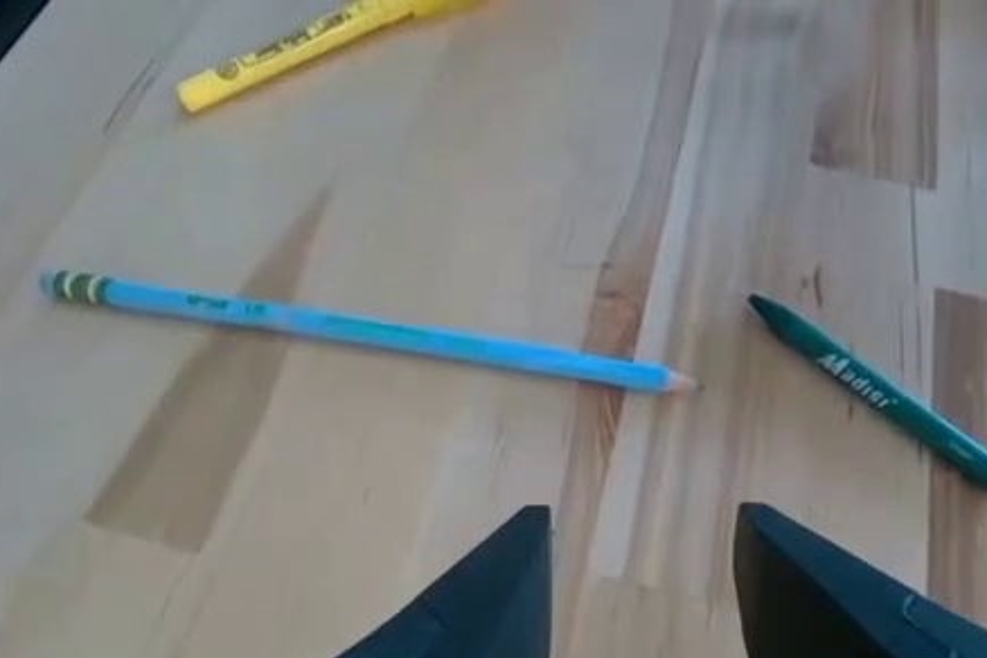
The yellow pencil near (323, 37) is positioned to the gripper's left.
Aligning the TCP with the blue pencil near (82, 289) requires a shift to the left.
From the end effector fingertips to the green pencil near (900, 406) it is one hundred twenty-eight millimetres.
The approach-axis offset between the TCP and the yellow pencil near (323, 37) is one hundred seventy-seven millimetres.
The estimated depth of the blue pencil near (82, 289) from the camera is two hundred two millimetres.
